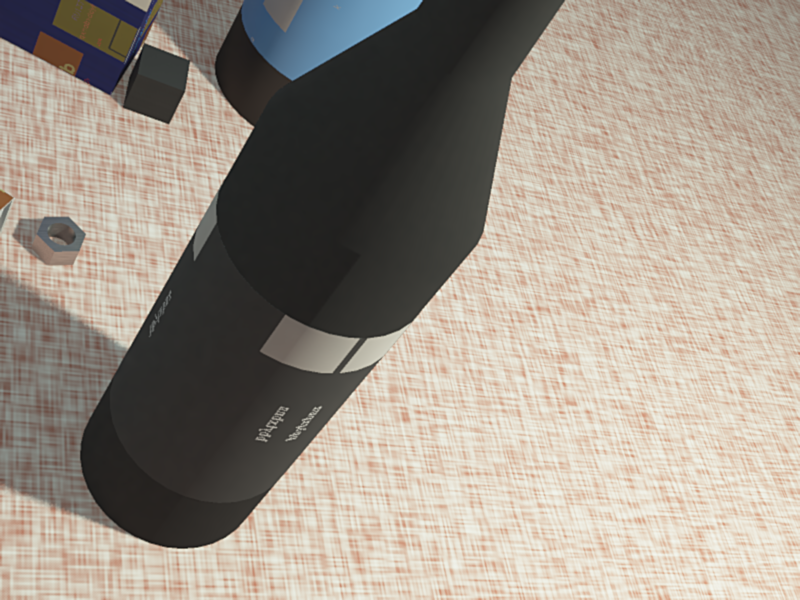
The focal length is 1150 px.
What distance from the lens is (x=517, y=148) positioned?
72.8cm

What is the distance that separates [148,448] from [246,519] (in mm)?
79

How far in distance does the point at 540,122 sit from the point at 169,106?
276mm

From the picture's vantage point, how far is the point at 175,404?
0.389 meters

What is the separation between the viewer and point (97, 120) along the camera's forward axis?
56.6cm

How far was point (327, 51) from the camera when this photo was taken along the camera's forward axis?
0.577 m

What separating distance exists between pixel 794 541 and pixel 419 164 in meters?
0.419

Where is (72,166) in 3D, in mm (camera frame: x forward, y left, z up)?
(541, 154, 63)

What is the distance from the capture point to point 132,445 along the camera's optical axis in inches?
16.31

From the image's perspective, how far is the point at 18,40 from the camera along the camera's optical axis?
56.6 cm

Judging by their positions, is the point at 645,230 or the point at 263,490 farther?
the point at 645,230

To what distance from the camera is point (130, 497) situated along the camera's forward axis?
0.430 m

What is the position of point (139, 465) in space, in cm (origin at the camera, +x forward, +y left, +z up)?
(41.6, 9.4, -6.0)

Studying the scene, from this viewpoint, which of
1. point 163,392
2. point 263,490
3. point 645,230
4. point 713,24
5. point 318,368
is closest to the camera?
point 318,368

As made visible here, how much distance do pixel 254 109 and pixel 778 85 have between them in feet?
1.773

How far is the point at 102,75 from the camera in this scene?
0.572m

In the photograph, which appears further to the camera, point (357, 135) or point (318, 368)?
point (318, 368)

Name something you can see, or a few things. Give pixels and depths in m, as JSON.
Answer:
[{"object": "nut", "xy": [62, 232], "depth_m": 0.509}]
